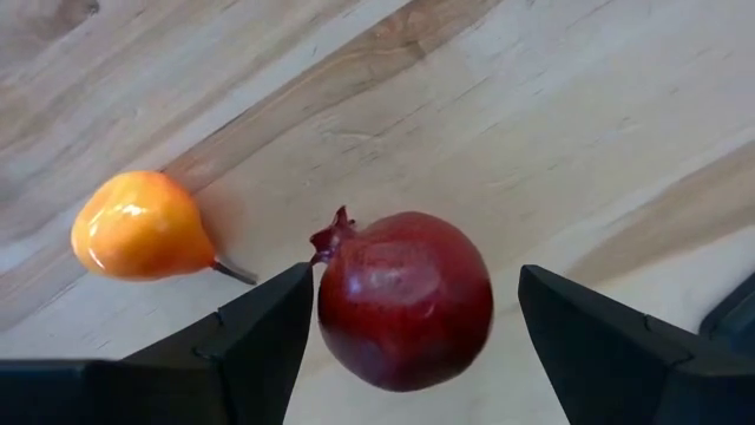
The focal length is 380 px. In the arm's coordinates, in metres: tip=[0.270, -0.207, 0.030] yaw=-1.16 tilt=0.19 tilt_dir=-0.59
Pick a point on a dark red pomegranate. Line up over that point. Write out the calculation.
Dark red pomegranate: at (405, 299)
Where the gripper would land: (415, 282)
Gap right in the picture ≈ -0.007 m
Gap up in the picture ≈ 0.004 m
Picture right, in the arm's axes = (cos(yaw), sin(yaw)) = (cos(-1.16), sin(-1.16)) = (0.399, -0.917)
Picture up, in the arm's axes = (-sin(yaw), cos(yaw)) = (0.917, 0.399)
Move = gap right · picture right + gap up · picture up = -0.007 · (0.399, -0.917) + 0.004 · (0.917, 0.399) = (0.001, 0.008) m
Goal = tip + move = (0.270, -0.207) + (0.001, 0.008) = (0.271, -0.199) m
Distance to move = √(0.001² + 0.008²) = 0.008 m
Already lined up (within 0.02 m)? 0.008 < 0.02, so yes
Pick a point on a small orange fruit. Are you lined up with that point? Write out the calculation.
Small orange fruit: at (139, 241)
Where the gripper would land: (415, 282)
Gap right in the picture ≈ -0.073 m
Gap up in the picture ≈ 0.014 m
Picture right, in the arm's axes = (cos(yaw), sin(yaw)) = (cos(-1.16), sin(-1.16)) = (0.399, -0.917)
Picture up, in the arm's axes = (-sin(yaw), cos(yaw)) = (0.917, 0.399)
Move = gap right · picture right + gap up · picture up = -0.073 · (0.399, -0.917) + 0.014 · (0.917, 0.399) = (-0.016, 0.073) m
Goal = tip + move = (0.270, -0.207) + (-0.016, 0.073) = (0.254, -0.134) m
Distance to move = √((-0.016)² + 0.073²) = 0.075 m
Lined up (within 0.02 m)? 0.075 ≥ 0.02, so no
